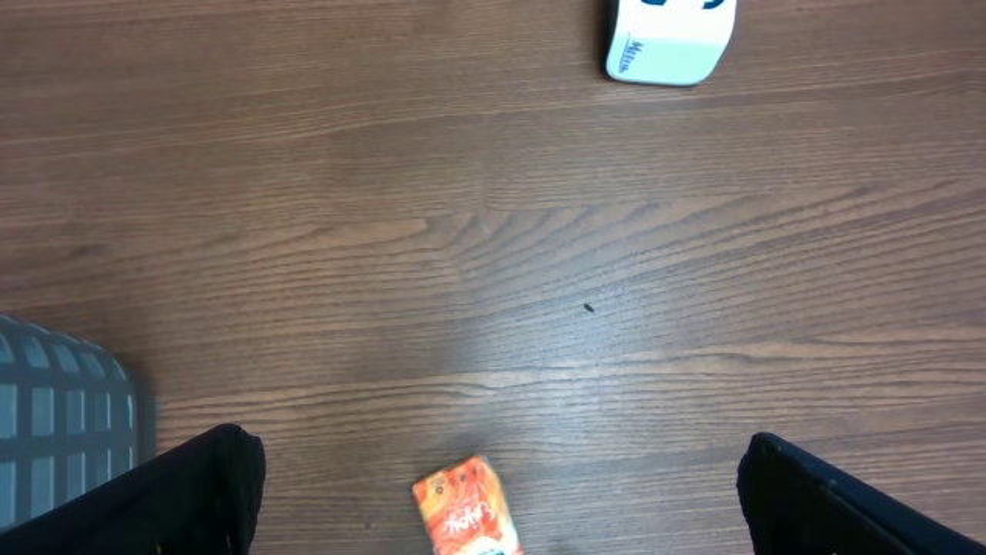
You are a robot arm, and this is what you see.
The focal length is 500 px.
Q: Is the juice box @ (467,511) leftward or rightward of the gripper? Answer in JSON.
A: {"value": "left"}
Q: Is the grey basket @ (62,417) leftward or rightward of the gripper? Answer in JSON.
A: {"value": "left"}
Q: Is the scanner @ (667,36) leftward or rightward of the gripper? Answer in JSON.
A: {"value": "right"}
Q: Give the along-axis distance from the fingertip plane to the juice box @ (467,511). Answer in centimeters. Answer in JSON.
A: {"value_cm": 15.1}
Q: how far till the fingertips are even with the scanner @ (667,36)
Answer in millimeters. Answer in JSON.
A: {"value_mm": 355}
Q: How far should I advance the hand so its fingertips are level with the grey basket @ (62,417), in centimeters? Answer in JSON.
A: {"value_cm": 12.0}
